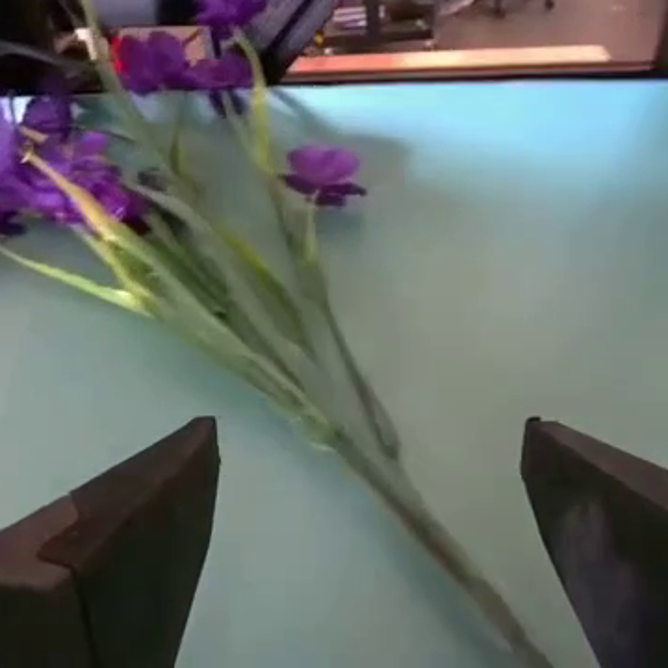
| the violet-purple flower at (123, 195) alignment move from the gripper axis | 3.2 inches to the left / 1.2 inches up |
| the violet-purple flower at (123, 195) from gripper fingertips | 5.9 inches |
